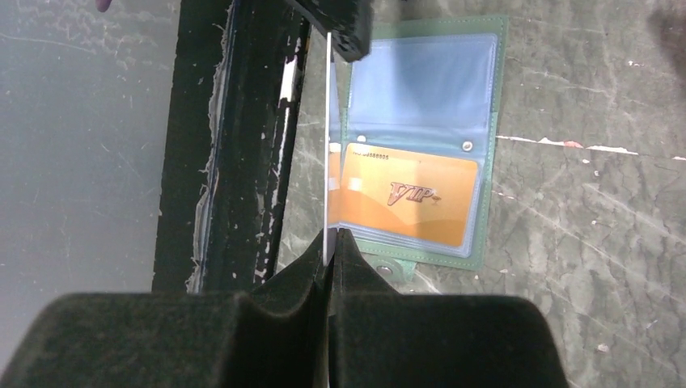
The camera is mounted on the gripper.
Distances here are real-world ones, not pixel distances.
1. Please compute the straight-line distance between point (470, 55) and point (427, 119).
Roughly 1.8 inches
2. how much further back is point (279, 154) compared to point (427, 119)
Roughly 1.9 inches
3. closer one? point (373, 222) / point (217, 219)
Point (373, 222)
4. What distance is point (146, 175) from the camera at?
Roughly 12.5 inches
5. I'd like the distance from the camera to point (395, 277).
Roughly 9.7 inches
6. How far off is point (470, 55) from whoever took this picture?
Roughly 8.5 inches
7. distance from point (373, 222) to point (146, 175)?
Roughly 8.7 inches
